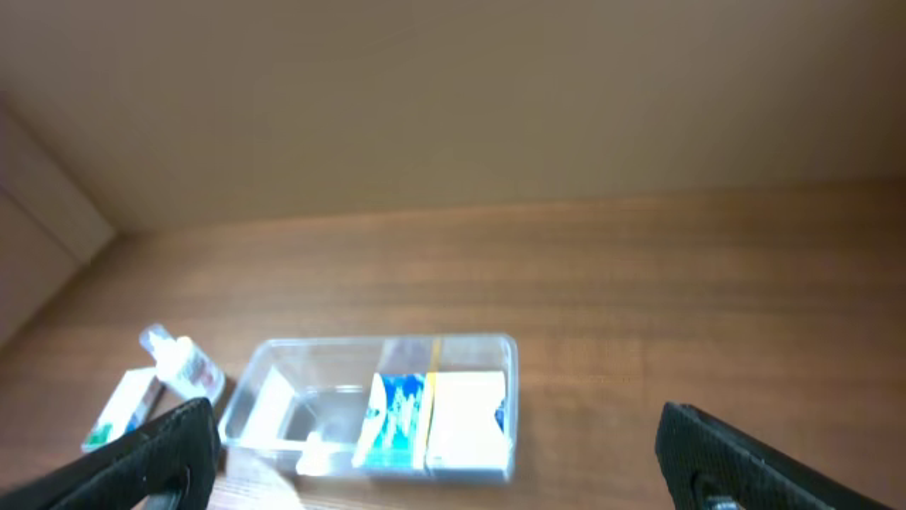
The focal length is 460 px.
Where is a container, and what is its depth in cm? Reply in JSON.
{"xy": [297, 408], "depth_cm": 60.0}
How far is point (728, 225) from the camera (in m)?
0.674
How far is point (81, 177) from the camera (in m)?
0.958
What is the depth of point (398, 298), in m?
0.711
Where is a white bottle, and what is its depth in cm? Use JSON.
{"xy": [190, 374], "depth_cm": 59.6}
